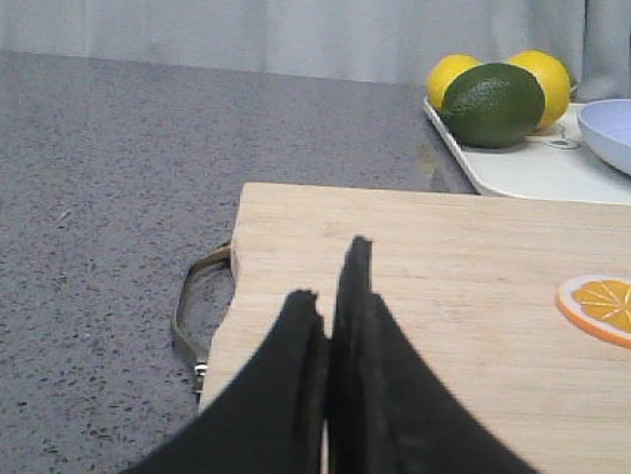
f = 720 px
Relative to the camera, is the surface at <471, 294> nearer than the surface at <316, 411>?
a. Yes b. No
b
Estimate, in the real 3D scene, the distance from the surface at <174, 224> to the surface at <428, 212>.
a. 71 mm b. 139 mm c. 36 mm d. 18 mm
b
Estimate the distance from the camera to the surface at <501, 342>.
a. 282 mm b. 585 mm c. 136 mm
a
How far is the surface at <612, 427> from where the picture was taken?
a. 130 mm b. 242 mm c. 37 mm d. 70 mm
b
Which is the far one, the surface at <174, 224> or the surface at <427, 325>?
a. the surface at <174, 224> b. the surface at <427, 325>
a
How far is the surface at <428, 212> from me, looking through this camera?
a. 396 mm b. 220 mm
a
